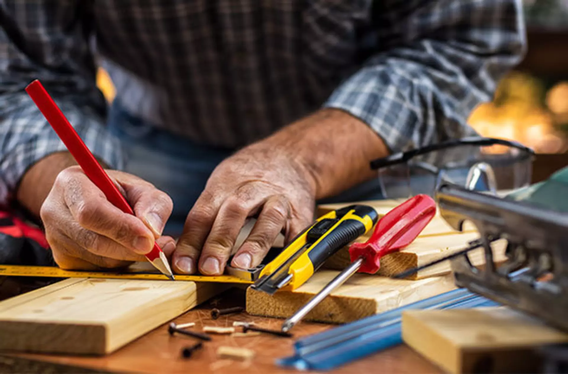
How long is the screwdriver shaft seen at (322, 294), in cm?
Around 9.2 cm long.
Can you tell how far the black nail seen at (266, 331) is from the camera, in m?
I'd say 0.738 m.
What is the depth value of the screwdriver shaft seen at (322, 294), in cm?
75.5 cm from the camera.
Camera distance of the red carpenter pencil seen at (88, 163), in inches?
32.6 in, roughly.
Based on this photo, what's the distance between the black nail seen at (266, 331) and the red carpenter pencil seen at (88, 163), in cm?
Estimated: 23.5 cm.
